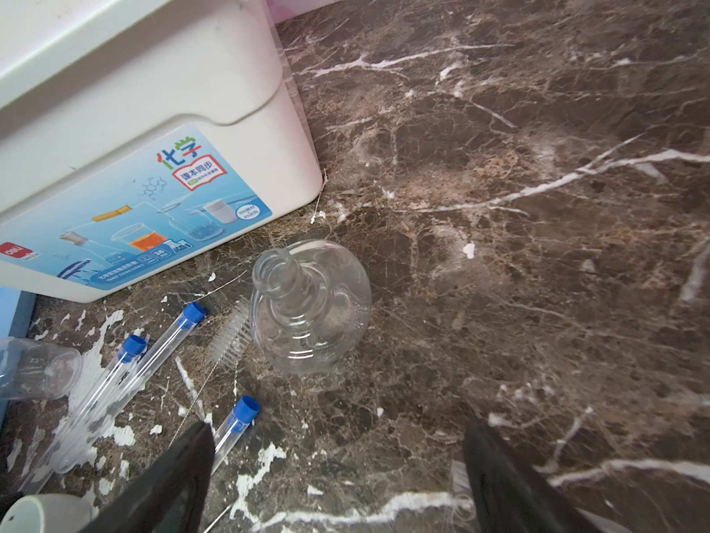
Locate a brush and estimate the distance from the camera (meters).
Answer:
[230,340], 0.232 meters

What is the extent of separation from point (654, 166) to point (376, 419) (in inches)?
9.32

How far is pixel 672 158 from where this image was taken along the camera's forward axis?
0.206 m

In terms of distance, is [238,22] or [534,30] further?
[534,30]

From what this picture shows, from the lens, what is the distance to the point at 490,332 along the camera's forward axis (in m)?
0.193

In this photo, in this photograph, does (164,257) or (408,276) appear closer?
(408,276)

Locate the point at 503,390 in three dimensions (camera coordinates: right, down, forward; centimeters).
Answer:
(8.6, 6.8, 18.0)

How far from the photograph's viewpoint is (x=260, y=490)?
0.622 feet

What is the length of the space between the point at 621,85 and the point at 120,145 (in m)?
0.342

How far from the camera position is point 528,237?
20.9cm

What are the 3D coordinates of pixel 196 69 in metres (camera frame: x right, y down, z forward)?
(-0.076, -0.089, 0.139)

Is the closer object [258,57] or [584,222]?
[258,57]

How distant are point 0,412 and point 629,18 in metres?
0.641

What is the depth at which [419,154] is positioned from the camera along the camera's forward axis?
257 mm

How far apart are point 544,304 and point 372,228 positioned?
4.93 inches

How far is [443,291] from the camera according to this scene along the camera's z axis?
0.686 ft

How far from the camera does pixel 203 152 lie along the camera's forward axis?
0.586 ft

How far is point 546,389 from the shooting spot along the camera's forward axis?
0.175m
